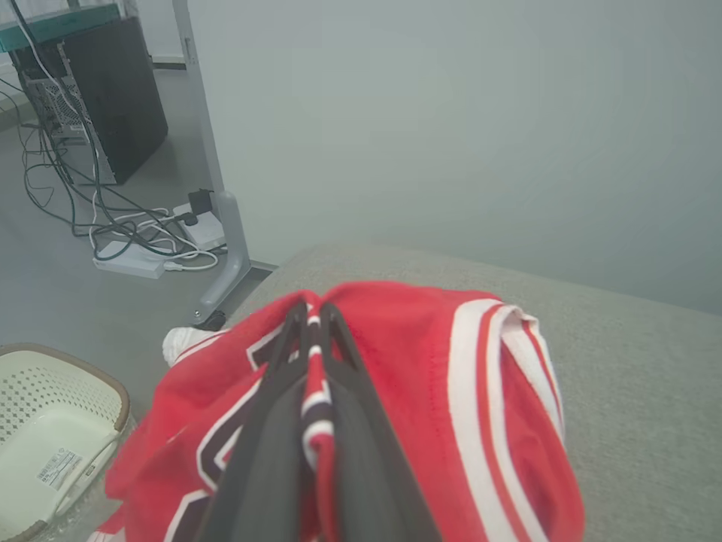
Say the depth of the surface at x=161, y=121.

143.9 cm

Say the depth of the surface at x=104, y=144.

106.3 cm

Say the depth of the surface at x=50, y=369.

50.6 cm

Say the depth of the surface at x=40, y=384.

51.5 cm

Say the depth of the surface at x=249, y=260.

78.4 cm

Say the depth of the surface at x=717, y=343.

29.4 cm

